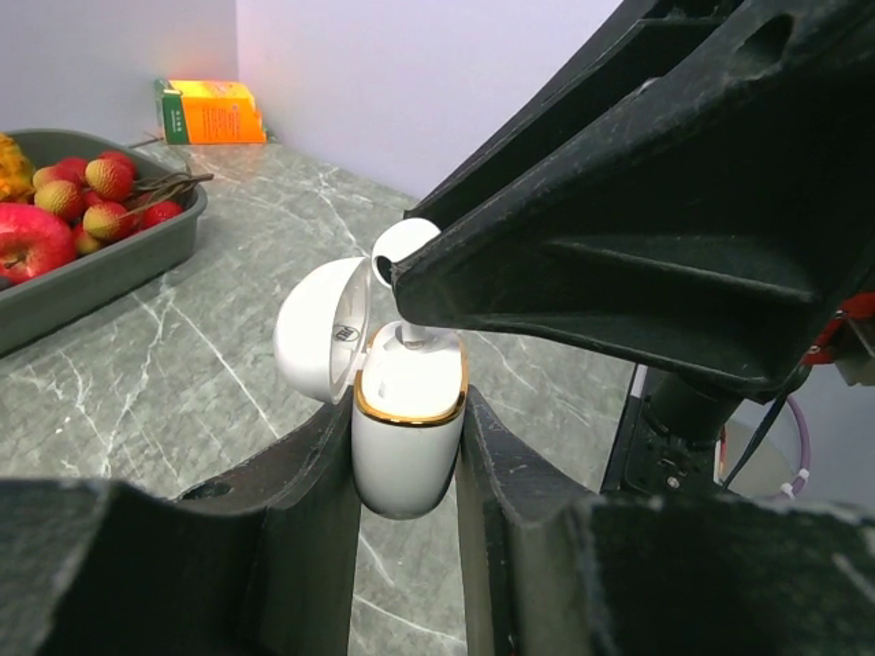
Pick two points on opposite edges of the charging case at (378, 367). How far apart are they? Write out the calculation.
Real size: about 5.2 cm
Opposite edges: (317, 270), (449, 480)
Apparent size = sqrt((449 - 317)^2 + (480 - 270)^2) = 248 px
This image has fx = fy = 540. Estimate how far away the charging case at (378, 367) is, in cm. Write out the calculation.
Depth = focal length * real size / apparent size = 540 * 5.2 / 248 = 11.3 cm
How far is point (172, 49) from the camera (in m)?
0.75
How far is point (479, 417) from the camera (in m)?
0.11
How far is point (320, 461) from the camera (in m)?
0.09
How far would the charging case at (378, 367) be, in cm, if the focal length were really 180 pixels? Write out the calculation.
Depth = focal length * real size / apparent size = 180 * 5.2 / 248 = 3.8 cm
